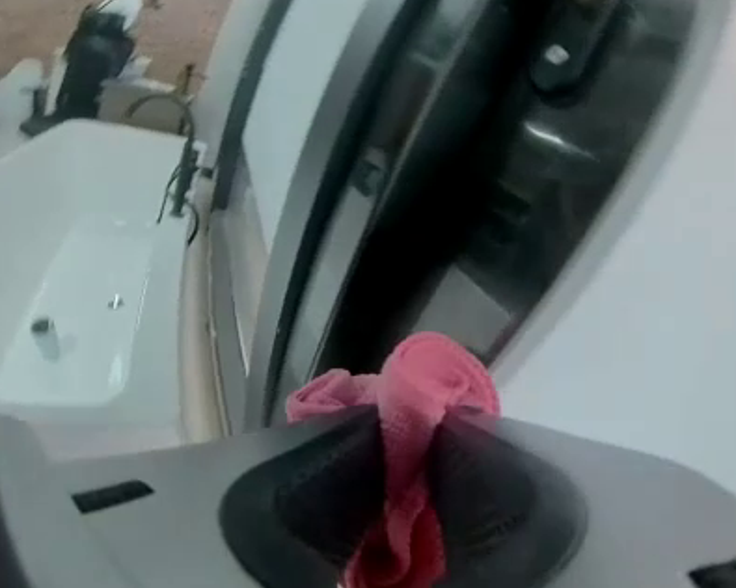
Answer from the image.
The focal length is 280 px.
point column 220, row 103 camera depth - 183.9 cm.
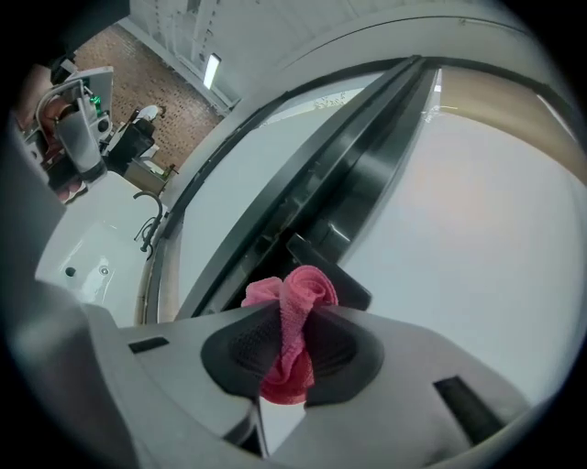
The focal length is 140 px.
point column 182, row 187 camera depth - 181.2 cm.
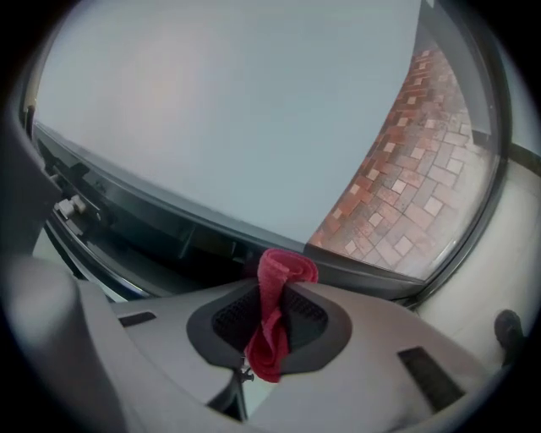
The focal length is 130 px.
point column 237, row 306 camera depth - 7.0 cm.
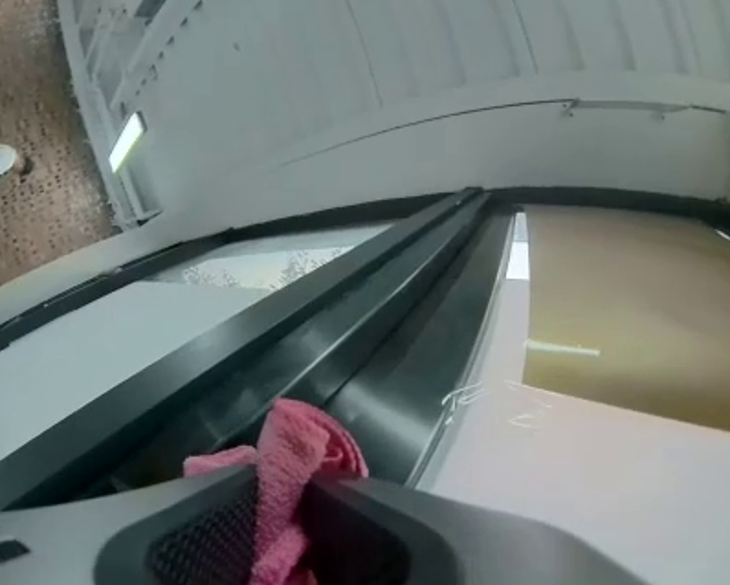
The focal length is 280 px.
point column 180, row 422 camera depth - 11.6 cm.
